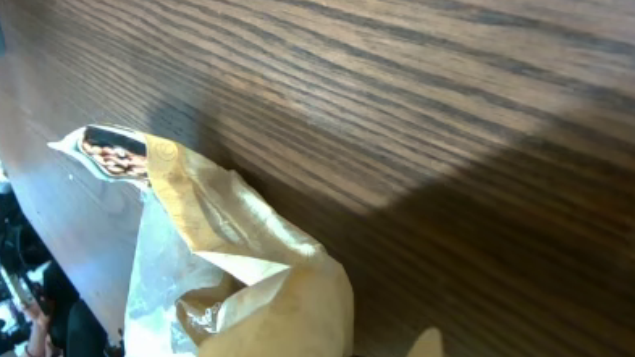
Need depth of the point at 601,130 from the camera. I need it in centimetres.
Approximately 6.9 centimetres.
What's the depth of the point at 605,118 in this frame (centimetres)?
Approximately 6.8 centimetres.
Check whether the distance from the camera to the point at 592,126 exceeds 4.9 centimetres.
Yes.
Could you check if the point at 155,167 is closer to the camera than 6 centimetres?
No.
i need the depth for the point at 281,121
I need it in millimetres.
Approximately 127 millimetres.
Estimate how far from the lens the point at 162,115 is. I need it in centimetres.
Approximately 18.3 centimetres.
